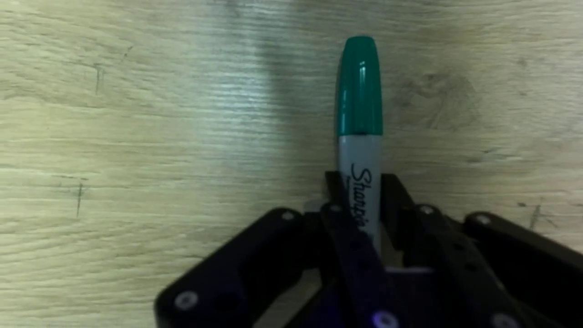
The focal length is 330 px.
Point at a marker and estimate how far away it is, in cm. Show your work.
Location: (359, 125)
Endpoints: (339, 144), (380, 144)
Apparent size = 380 − 339 = 41 px
Physical size ≈ 2.0 cm
Depth = focal length × physical size ÷ apparent size = 330 × 2.0 ÷ 41 = 16.1 cm
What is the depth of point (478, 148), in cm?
18.3
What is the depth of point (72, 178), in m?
0.175
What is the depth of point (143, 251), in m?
0.174
